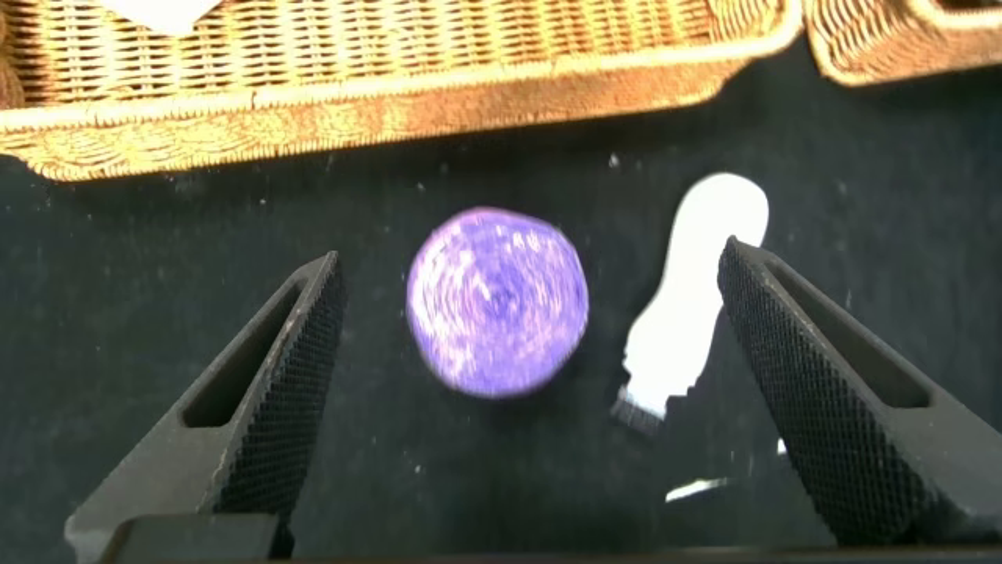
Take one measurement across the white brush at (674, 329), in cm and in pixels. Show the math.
Real span ~ 14.9 cm
Edges: (634, 425), (740, 177)
Span in the image = sqrt((740 - 634)**2 + (425 - 177)**2) = 270 px
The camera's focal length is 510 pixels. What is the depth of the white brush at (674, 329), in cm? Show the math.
Depth = focal length * real span / span in the image = 510 * 14.9 / 270 = 28.1 cm
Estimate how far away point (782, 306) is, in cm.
9.4
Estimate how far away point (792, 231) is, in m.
0.310
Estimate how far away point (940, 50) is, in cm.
30.2
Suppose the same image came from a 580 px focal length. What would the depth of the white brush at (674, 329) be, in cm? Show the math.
Depth = focal length * real span / span in the image = 580 * 14.9 / 270 = 32.0 cm
